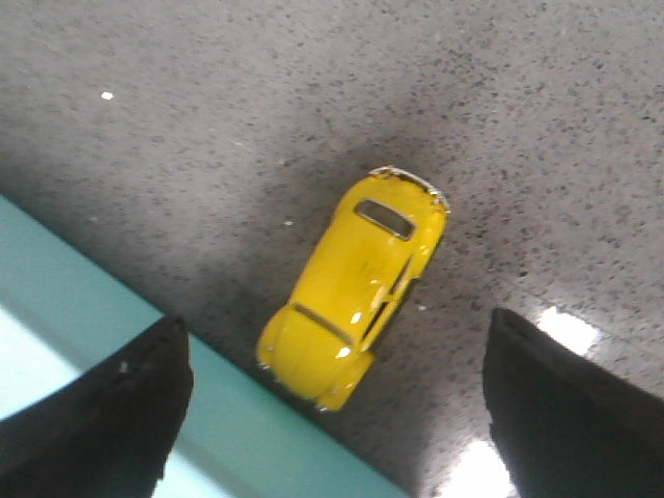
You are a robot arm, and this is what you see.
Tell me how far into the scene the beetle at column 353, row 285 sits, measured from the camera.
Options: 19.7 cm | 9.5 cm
19.7 cm
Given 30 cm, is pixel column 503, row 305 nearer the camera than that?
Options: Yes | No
Yes
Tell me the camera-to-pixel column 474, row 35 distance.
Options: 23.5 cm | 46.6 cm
23.5 cm
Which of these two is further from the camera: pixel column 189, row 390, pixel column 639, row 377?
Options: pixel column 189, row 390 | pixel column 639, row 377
pixel column 639, row 377
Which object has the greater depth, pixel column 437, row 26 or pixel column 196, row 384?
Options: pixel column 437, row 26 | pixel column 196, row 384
pixel column 437, row 26
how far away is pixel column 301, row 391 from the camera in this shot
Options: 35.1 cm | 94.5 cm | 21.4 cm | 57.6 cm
21.4 cm
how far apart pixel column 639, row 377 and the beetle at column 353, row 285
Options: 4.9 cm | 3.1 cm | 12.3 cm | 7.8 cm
12.3 cm
